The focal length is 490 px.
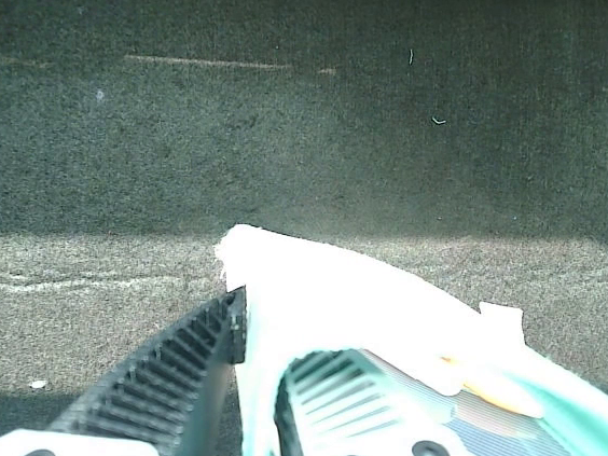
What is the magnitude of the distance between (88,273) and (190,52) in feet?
0.352

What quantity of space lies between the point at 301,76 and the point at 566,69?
122mm

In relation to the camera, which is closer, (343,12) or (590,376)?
(343,12)

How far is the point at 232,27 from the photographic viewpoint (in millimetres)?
202

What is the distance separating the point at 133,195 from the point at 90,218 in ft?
0.071

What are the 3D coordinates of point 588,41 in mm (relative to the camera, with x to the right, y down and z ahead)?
(128, -84, 226)

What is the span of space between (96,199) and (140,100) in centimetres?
4.7

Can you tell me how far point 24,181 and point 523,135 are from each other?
0.224 metres

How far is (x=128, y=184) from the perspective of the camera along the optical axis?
211 millimetres

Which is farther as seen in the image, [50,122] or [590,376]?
[590,376]

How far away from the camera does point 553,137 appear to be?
23.5cm

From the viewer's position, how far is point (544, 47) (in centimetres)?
22.4

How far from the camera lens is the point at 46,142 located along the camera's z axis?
0.664 feet

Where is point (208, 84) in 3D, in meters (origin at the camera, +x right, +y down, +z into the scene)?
(-0.040, -0.061, 0.206)

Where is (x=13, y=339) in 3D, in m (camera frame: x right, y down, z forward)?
(-0.133, 0.051, 0.221)

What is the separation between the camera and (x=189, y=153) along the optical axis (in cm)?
21.2

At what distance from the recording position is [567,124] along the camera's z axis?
234 millimetres

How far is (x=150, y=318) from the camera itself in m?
0.228

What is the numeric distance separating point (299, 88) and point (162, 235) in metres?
0.089

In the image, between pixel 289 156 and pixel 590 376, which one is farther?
pixel 590 376

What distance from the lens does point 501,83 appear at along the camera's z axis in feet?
0.738
